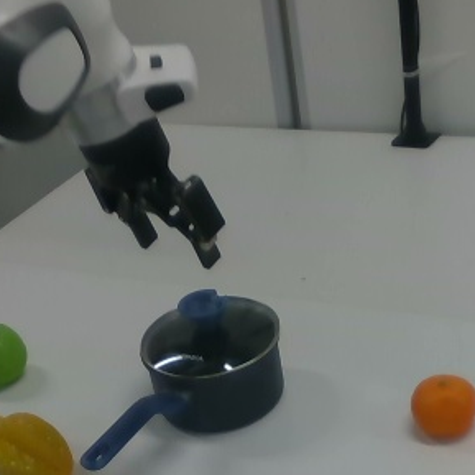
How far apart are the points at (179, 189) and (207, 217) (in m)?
0.058
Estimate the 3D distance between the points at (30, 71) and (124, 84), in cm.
11.6
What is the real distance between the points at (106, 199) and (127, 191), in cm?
5.9
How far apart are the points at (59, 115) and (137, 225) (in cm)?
24.5
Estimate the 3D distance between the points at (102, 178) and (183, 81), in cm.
12.3
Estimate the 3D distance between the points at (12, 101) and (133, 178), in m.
0.178
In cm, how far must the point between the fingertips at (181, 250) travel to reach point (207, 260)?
5.0
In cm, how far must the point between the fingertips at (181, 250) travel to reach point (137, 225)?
5.3
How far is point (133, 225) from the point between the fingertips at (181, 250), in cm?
5.5
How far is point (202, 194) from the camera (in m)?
0.918
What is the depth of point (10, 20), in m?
0.749
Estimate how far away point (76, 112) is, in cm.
84.7
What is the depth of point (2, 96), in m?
0.740
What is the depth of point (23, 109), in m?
0.751
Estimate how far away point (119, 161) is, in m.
0.891
